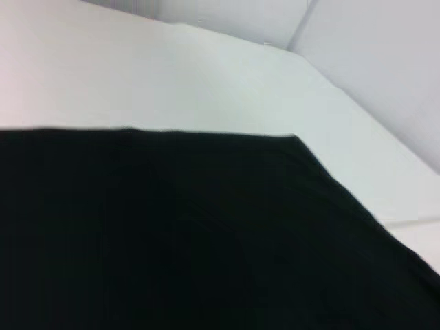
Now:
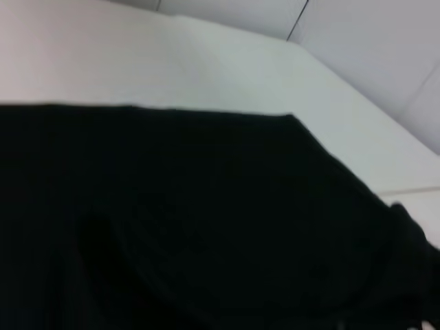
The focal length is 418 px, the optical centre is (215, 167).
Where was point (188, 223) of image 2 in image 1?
[188, 268]
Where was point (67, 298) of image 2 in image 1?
out of view
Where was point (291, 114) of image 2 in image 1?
[293, 134]
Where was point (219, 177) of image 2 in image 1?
[221, 210]
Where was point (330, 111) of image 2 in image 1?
[333, 129]
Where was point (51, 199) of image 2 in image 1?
[39, 246]
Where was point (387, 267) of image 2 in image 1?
[396, 312]
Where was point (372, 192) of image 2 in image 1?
[379, 223]
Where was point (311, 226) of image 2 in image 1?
[318, 265]
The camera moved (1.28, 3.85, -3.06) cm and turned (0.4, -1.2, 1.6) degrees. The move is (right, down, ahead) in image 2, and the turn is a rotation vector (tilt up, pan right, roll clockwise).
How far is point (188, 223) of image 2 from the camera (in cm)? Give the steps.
Same point in image 1: (188, 268)
Lens distortion: small
Corrected for the turn = (188, 268) rotated by (-0.4, 1.2, -1.6) degrees = (200, 272)
Disparity in y = 272 − 223 = 49 px
Pixels from centre = 272 − 167 = 105 px
Depth = (focal length × move down − pixels from centre × move ahead) ÷ disparity = (418 × 3.85 − 105 × (-3.06)) ÷ 49 = (1609.3 − (-321.3)) ÷ 49 = 1930.6 ÷ 49 = 39.4 cm
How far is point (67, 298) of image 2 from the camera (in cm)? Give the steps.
Same point in image 1: out of view, so can't triangulate
Depth ≈ 28.8 cm
